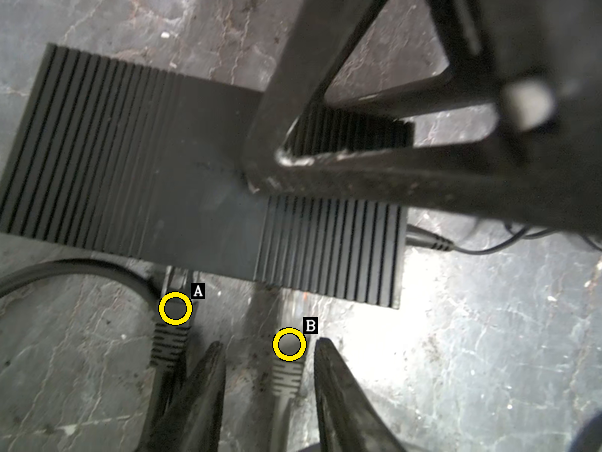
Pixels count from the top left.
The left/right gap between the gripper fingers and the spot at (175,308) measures 34 mm left.
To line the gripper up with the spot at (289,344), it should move 9 mm right and 4 mm up.
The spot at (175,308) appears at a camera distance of 94 mm.
